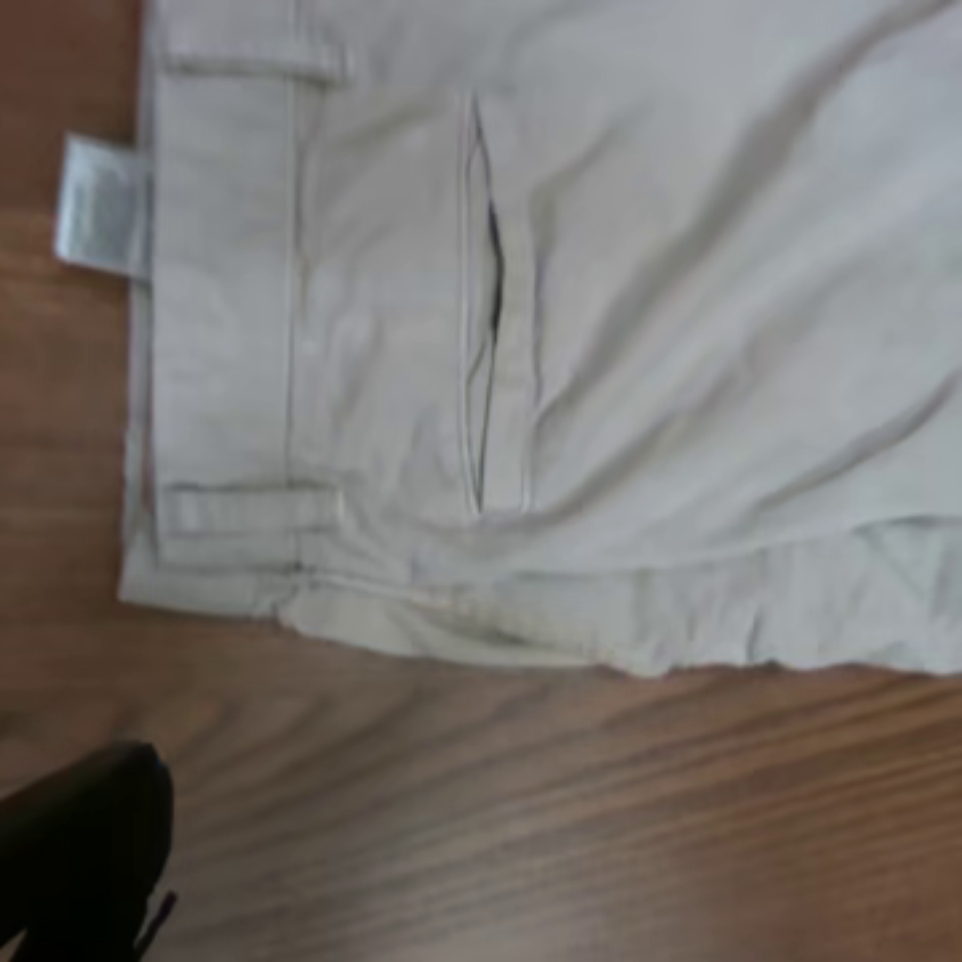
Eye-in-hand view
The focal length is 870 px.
Prompt: How far sideways, vertically and forward or back is the waistband at pixel (223, 295) from the tool tip (cm)? Use signs: + is right and up and forward.
Response: (-11, 1, 18)

Prompt: How far to the left or right of where the gripper is pointing is the white label at pixel (100, 199) (cm)? Positive means right.
Response: -15

Prompt: Up or down, and how much, to bring the fingers in line with the white label at pixel (100, 199) in the wrist camera picture (cm)? Count up as positive.
Response: 3

Prompt: 9 cm forward along the gripper axis — would that still leave it short of the white label at pixel (100, 199)? Reply YES or NO.
Response: YES

